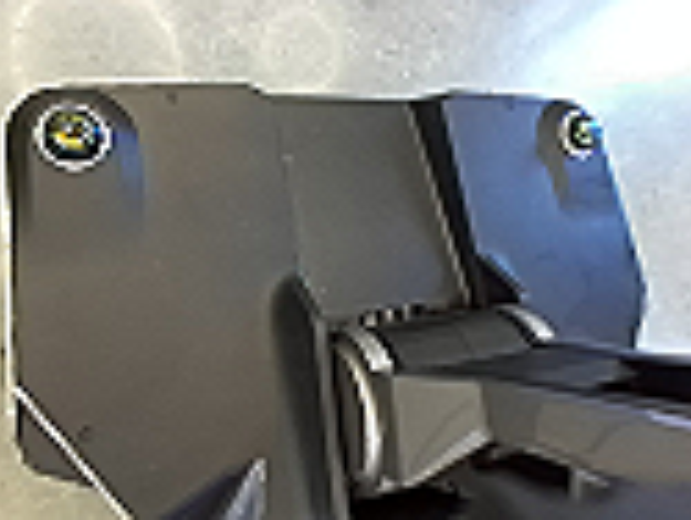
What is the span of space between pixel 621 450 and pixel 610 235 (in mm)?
439

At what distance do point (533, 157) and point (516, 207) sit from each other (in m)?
0.070

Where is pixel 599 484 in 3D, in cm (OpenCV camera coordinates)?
(11.8, 10.4, 23.6)

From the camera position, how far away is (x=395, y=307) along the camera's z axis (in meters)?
0.501

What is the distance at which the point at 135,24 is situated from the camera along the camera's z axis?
0.711 m

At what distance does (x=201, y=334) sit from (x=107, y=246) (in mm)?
103

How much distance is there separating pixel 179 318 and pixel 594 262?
457 mm

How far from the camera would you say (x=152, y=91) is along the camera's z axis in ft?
1.425

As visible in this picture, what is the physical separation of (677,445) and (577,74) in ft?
3.286

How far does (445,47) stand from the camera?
91.2 cm

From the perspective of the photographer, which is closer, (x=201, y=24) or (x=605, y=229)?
(x=605, y=229)

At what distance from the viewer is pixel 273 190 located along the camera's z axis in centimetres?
45.2

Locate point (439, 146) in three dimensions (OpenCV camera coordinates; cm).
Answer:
(10.3, -12.5, 55.5)

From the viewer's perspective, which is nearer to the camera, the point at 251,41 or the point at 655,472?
the point at 655,472

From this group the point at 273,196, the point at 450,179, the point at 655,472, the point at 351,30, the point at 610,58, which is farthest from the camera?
the point at 610,58

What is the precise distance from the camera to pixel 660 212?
108.9cm

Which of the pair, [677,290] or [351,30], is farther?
[677,290]

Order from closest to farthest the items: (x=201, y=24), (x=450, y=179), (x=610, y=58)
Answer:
(x=450, y=179) → (x=201, y=24) → (x=610, y=58)

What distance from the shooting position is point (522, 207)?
0.559 m

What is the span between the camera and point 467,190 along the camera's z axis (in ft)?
1.758

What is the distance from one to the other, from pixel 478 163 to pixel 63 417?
17.96 inches

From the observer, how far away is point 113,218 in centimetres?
40.1

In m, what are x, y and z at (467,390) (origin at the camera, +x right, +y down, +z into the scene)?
(0.073, 0.078, 0.304)
